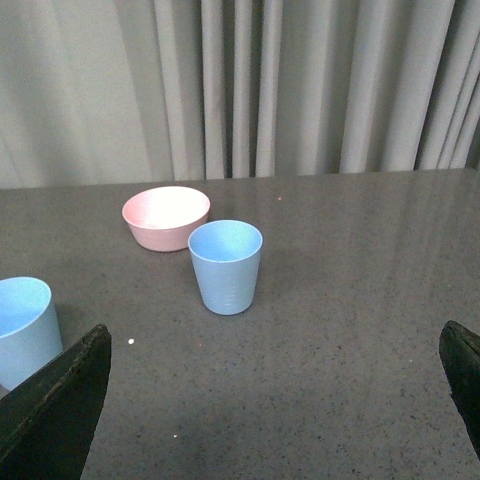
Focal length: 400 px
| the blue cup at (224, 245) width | 0.064 m |
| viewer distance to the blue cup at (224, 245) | 0.448 m |
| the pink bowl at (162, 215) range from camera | 0.595 m |
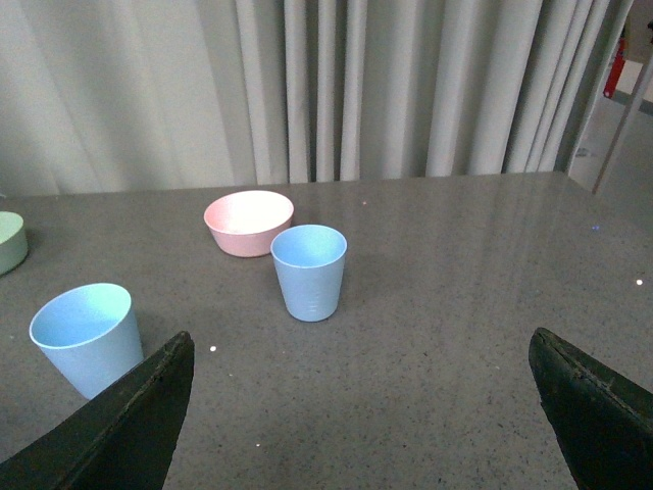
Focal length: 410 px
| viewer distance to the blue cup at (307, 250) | 0.449 m |
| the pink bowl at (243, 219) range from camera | 0.594 m |
